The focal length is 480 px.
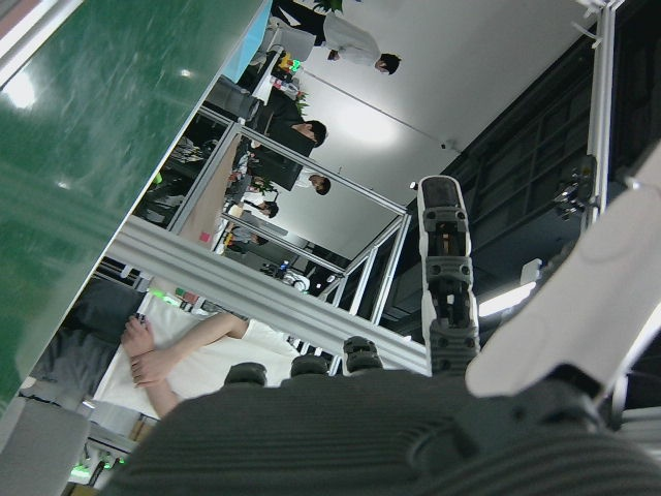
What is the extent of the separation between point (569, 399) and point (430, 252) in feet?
0.46

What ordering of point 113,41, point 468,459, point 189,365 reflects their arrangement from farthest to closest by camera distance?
1. point 189,365
2. point 113,41
3. point 468,459

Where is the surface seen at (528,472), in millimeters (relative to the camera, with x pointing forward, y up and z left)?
(62, -29, -25)

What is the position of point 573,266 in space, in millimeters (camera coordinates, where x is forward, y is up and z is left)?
(76, -2, -39)

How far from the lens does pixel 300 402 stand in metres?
0.09

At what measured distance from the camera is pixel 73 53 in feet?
0.85

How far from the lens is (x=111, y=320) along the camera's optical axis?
132.9cm

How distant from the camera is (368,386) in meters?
0.09

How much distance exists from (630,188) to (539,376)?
0.112 ft

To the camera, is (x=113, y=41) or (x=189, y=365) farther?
(x=189, y=365)

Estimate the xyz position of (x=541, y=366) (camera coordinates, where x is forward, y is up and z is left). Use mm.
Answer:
(72, -17, -32)

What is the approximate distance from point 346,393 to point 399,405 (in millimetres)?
10

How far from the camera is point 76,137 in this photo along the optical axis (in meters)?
0.30

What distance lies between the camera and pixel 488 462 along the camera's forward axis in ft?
0.21

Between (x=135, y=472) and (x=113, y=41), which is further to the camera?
(x=113, y=41)

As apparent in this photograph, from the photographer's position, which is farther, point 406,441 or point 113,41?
point 113,41

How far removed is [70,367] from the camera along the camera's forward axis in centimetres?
126.5

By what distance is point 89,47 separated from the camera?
10.69 inches

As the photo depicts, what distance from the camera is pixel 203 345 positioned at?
1.38 meters

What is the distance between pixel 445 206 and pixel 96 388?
133.7cm

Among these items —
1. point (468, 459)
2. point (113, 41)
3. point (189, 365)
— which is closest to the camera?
point (468, 459)

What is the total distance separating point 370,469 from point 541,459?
0.96 inches
